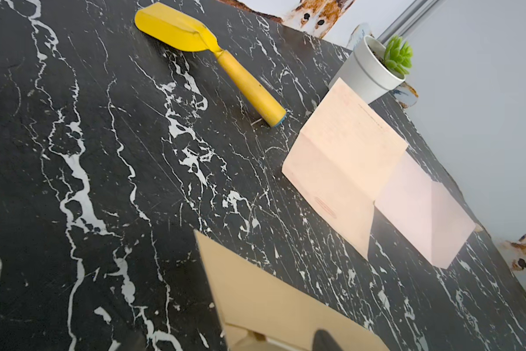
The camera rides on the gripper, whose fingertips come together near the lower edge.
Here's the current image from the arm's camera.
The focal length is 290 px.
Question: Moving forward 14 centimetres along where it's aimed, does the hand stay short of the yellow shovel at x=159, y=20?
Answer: Yes.

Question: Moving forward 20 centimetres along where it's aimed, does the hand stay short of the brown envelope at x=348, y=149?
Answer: Yes.

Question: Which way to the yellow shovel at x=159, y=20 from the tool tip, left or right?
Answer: I'd say left.

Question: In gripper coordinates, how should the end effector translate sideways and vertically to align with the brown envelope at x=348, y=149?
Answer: It's 16.4 centimetres to the right and 5.9 centimetres down in the gripper's frame.

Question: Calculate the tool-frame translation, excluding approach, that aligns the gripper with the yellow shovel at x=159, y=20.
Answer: To center the yellow shovel at x=159, y=20 on the tool axis, the gripper moves 7.7 centimetres to the left and 9.0 centimetres up.

